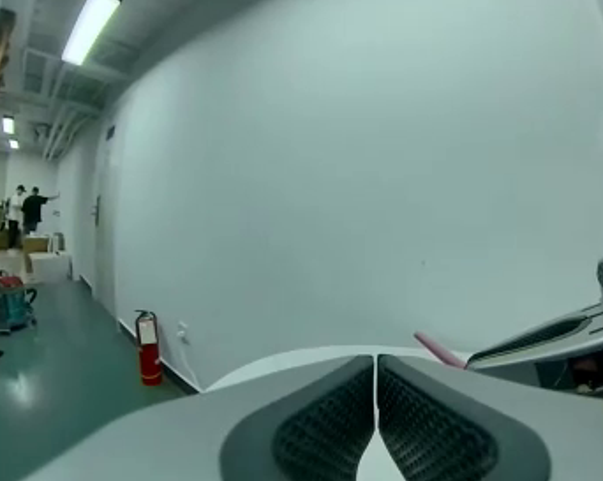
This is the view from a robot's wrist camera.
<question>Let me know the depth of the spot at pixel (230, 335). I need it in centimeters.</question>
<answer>Approximately 121.4 centimetres</answer>
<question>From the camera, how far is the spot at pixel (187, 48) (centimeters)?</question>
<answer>Approximately 159.8 centimetres</answer>
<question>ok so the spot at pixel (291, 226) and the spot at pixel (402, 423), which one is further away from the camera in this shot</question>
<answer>The spot at pixel (291, 226)</answer>
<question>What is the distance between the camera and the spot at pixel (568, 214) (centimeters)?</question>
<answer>Approximately 42.8 centimetres</answer>
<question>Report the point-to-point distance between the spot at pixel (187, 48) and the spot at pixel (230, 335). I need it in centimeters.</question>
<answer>Approximately 182.6 centimetres</answer>
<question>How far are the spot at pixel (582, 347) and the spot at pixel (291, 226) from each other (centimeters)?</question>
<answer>Approximately 89.8 centimetres</answer>
